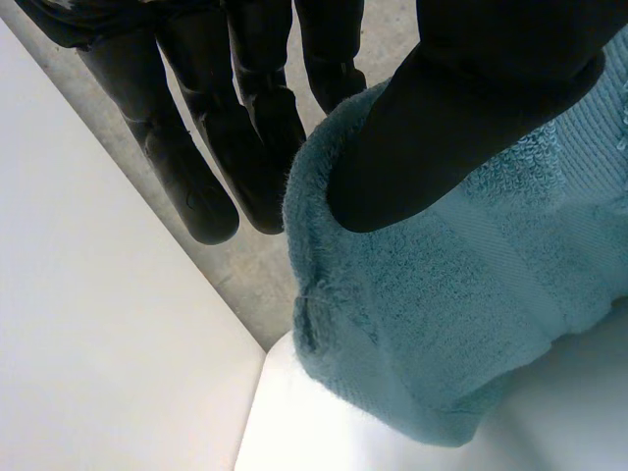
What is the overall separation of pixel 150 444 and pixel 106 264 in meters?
0.205

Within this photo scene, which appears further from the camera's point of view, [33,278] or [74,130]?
[74,130]

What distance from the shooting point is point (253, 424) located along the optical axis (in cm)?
45.0

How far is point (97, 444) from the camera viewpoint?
289 mm

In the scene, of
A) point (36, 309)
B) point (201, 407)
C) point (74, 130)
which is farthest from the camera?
point (74, 130)

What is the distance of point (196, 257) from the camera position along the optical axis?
644mm

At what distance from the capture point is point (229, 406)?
0.456m

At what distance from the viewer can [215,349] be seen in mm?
514

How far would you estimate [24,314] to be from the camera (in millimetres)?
307

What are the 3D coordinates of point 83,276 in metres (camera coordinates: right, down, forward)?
(-0.236, 0.038, 0.391)

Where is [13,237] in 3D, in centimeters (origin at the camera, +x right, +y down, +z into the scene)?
(-27.4, -0.1, 34.7)

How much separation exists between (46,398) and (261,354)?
1.221 feet

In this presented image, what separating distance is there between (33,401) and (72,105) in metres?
0.500

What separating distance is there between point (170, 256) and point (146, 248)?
4.9cm

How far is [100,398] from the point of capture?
31.7 cm

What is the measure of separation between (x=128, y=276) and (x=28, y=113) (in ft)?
0.844

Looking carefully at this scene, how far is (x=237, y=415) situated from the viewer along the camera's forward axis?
461mm

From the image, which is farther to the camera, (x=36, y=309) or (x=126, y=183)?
(x=126, y=183)

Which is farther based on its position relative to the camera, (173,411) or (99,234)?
(99,234)

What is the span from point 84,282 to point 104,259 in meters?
0.054

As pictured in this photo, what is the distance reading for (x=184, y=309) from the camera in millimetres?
517

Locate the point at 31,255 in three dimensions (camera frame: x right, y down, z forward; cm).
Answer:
(-26.0, 1.6, 35.1)

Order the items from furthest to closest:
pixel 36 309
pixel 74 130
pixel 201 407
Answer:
pixel 74 130 → pixel 201 407 → pixel 36 309
